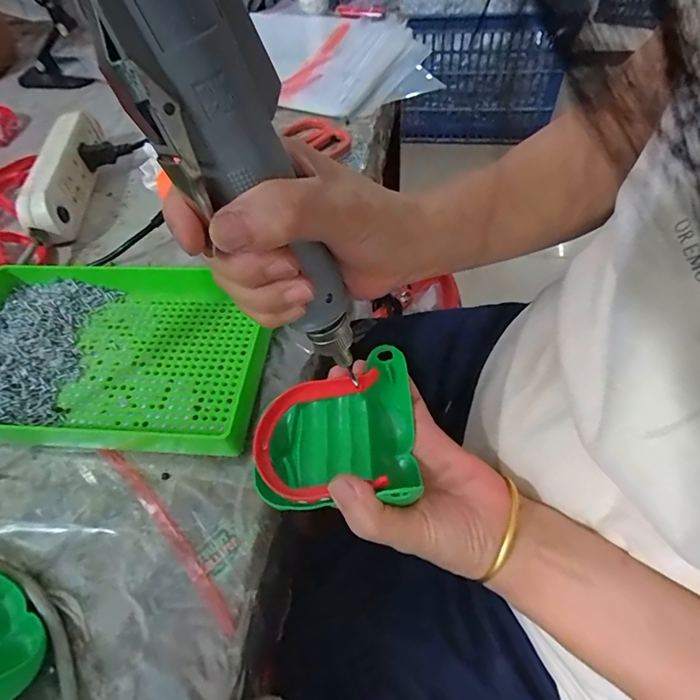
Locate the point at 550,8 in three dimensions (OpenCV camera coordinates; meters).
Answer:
(0.646, -1.099, 1.446)

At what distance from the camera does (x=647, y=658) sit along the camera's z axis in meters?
0.21

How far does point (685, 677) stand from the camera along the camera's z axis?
20.3 centimetres

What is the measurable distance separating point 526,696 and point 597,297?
0.26 metres

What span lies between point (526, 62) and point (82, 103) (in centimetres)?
134.3

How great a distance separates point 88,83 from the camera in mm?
691

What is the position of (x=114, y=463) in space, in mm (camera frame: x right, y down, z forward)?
(-163, 79, 312)

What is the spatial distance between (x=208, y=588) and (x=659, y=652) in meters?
0.23

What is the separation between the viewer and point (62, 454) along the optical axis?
320mm

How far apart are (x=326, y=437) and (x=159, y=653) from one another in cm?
14.7

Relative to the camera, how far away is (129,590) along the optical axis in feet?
0.87

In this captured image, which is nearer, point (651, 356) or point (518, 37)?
point (651, 356)

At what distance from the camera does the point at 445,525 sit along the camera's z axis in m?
0.24

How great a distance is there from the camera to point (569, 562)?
23.8 centimetres

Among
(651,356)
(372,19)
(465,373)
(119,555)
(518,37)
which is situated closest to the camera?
(651,356)

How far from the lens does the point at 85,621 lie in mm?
258

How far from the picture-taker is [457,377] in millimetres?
434

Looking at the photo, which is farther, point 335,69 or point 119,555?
point 335,69

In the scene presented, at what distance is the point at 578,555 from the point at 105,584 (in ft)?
0.89

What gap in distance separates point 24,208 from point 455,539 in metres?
0.46

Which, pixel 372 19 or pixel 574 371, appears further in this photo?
pixel 372 19

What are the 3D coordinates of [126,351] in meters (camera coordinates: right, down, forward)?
(-0.176, 0.001, 0.355)

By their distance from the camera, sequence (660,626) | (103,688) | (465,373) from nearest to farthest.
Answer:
(660,626), (103,688), (465,373)
